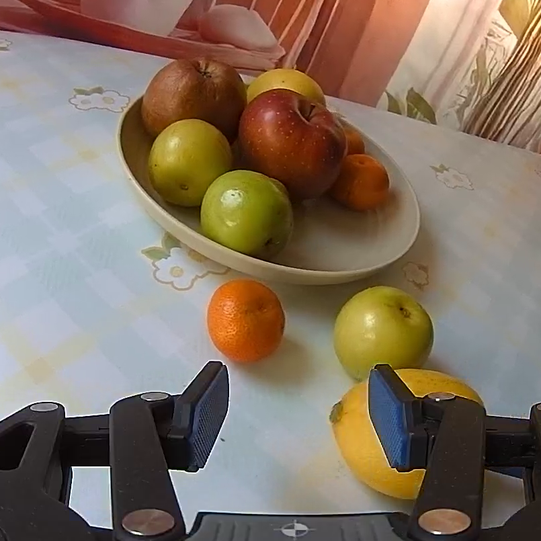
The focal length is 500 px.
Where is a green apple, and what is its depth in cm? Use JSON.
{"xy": [382, 326], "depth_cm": 21.6}
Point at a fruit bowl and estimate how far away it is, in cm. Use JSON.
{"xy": [337, 244], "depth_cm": 29.8}
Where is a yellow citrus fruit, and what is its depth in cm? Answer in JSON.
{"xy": [356, 439], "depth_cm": 18.5}
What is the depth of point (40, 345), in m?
0.190
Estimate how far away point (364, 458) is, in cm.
18.2
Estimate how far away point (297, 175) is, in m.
0.280
